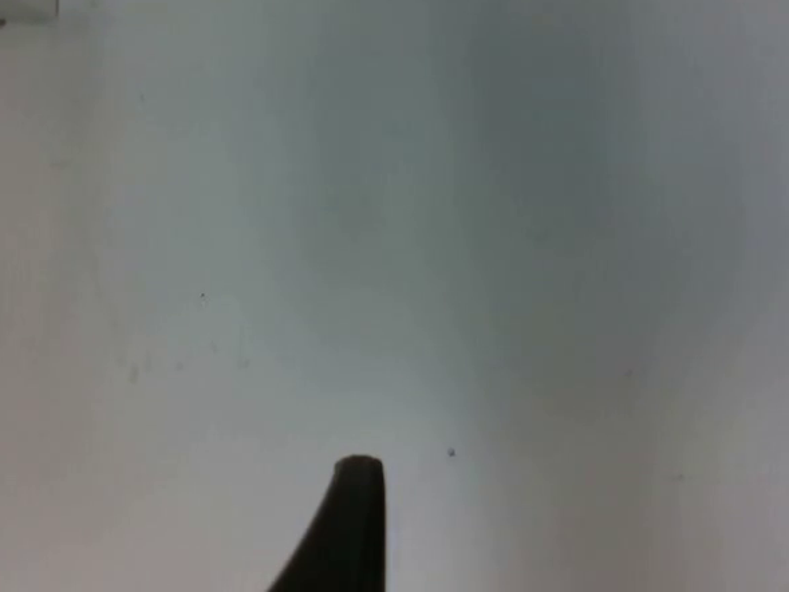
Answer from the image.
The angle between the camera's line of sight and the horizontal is 86 degrees.
